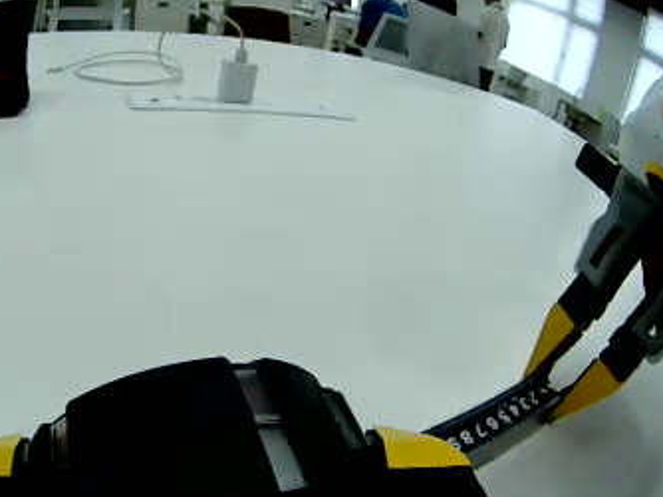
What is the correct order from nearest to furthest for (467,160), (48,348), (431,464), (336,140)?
(431,464)
(48,348)
(336,140)
(467,160)

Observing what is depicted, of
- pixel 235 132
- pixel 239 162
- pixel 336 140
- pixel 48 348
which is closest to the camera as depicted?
pixel 48 348

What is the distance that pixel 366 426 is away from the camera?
0.178 m

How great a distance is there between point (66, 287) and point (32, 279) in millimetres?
20

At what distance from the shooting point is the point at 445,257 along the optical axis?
320mm

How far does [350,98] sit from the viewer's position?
26.67 inches

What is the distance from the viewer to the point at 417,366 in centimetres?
21.8

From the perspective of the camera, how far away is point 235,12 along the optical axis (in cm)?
262.9

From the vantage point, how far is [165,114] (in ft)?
1.343

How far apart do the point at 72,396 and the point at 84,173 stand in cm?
19.5

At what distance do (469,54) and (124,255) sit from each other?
1.734 metres

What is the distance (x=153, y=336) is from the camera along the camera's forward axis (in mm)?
180

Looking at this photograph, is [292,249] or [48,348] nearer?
[48,348]

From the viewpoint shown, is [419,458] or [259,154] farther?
[259,154]

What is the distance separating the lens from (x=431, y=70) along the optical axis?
4.853ft

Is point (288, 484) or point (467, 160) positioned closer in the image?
point (288, 484)

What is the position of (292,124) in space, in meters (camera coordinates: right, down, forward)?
(-0.042, -0.145, 0.481)

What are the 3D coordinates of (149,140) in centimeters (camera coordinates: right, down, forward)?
(-16.1, -9.9, 34.7)

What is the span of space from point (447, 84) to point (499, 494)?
130.4 cm

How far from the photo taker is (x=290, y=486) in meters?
0.065

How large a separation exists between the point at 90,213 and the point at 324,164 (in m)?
0.229

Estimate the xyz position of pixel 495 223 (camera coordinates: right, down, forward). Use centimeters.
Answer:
(16.9, -2.3, 40.9)

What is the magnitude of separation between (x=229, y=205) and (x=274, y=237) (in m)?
0.045
